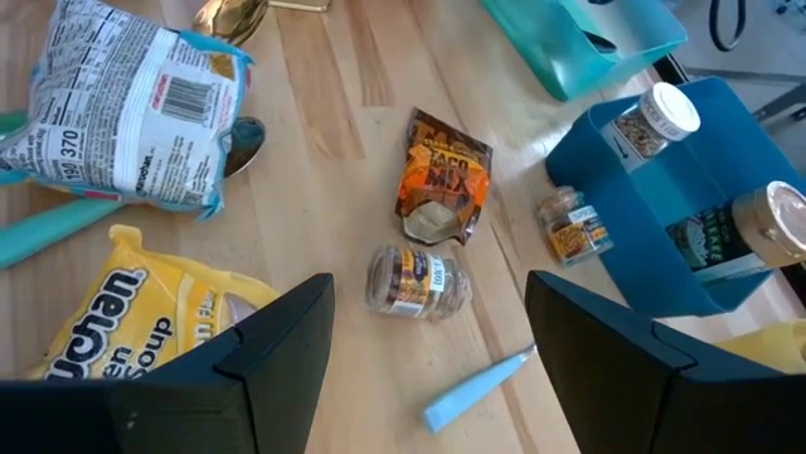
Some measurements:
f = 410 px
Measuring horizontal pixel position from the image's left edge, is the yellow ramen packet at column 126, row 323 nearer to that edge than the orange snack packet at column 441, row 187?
yes
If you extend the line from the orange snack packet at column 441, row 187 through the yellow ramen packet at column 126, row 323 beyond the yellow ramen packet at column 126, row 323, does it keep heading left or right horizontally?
left
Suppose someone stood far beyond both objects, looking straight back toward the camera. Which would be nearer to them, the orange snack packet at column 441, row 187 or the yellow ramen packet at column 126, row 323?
the orange snack packet
